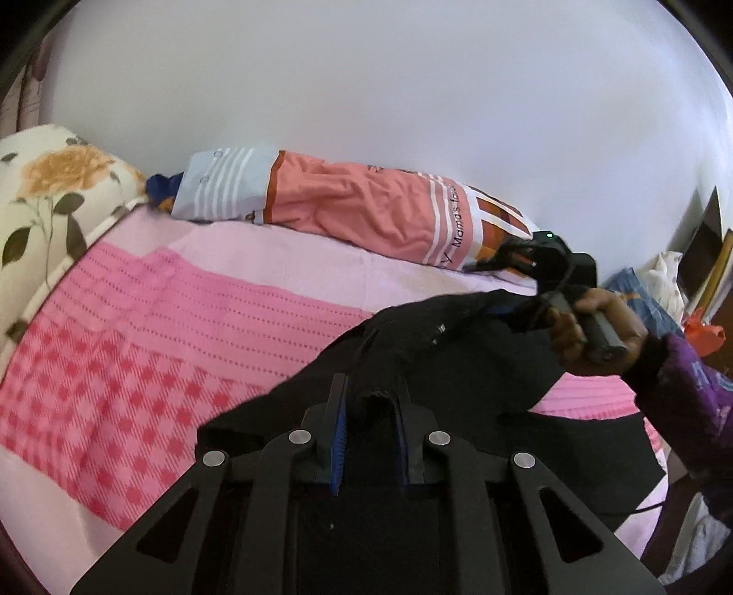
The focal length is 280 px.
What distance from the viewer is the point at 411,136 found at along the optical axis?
0.475 metres

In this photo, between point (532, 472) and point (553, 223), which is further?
point (553, 223)

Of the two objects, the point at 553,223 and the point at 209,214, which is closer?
the point at 209,214

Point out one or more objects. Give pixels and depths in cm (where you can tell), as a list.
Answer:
- pink bed cover [160,330]: 21.3 cm
- black pants [458,366]
- salmon pillow [366,211]: 40.6 cm
- wall [366,92]: 40.5 cm

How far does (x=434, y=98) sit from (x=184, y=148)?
19.75 inches

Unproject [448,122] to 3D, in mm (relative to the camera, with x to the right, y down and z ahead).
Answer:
(161, -372, 457)

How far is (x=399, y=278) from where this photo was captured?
368 millimetres

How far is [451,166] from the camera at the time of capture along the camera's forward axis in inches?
20.60

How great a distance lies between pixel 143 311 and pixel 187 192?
21.3 cm

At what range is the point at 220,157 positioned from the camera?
13.97 inches

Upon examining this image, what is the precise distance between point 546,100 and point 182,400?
0.810 meters

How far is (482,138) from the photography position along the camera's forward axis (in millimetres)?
483

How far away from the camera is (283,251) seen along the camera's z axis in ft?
1.133

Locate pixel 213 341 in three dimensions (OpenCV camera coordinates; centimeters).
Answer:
(-13.9, 3.0, 22.7)

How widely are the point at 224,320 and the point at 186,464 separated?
14.3cm

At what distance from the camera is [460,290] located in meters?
0.388

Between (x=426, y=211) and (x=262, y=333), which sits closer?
(x=262, y=333)

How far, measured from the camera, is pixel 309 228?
1.273ft
